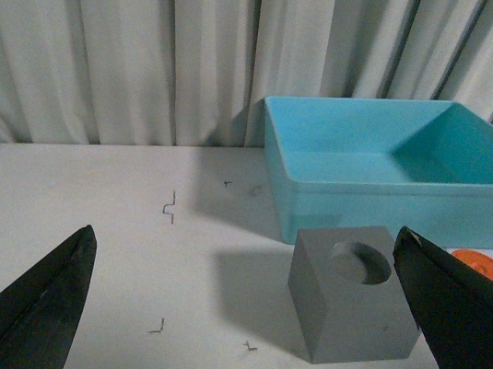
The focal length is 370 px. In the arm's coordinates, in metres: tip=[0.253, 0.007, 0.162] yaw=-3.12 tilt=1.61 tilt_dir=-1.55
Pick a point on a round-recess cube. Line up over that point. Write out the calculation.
Round-recess cube: pixel (352, 291)
Going straight down, the gripper lands: below the image
Gap right in the image ≈ 0.119 m
Gap up in the image ≈ 0.132 m
Image right, in the arm's axes = (cos(yaw), sin(yaw)) = (cos(-3.12), sin(-3.12)) = (-1.000, -0.022)
Image up, in the arm's axes = (-sin(yaw), cos(yaw)) = (0.022, -1.000)
Move = gap right × image right + gap up × image up = 0.119 × (-1.000, -0.022) + 0.132 × (0.022, -1.000) = (-0.116, -0.135) m
New position = tip + move = (0.253, 0.007) + (-0.116, -0.135) = (0.137, -0.128) m
Length of the move = √((-0.116)² + (-0.135)²) = 0.178 m
Lined up before the move (within 0.02 m)? 0.178 ≥ 0.02, so no
